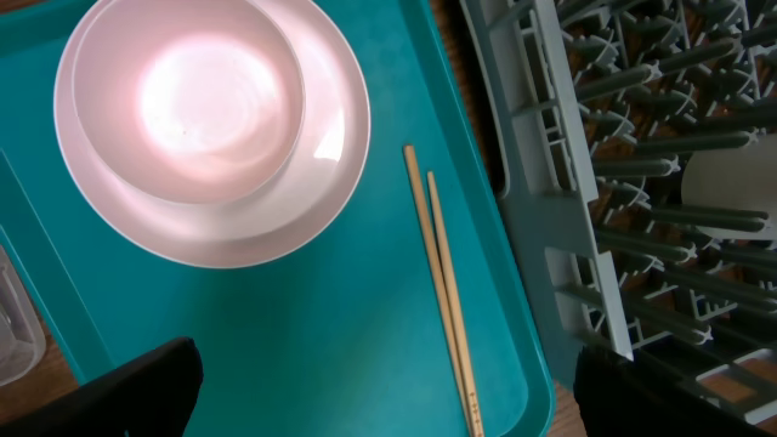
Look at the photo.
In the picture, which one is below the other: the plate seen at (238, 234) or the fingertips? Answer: the fingertips
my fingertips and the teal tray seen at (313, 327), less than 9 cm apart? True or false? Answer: false
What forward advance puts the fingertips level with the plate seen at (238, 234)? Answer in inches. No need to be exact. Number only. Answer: 6
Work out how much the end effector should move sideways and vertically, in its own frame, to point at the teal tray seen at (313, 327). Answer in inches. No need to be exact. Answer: left by 2 and down by 5
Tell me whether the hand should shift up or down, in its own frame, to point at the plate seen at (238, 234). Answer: down
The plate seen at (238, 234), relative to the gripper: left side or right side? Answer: left
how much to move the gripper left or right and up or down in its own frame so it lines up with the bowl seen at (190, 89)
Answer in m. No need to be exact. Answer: left by 0.13 and up by 0.04
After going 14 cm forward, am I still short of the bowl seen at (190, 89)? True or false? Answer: true
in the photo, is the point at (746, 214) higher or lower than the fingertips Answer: higher
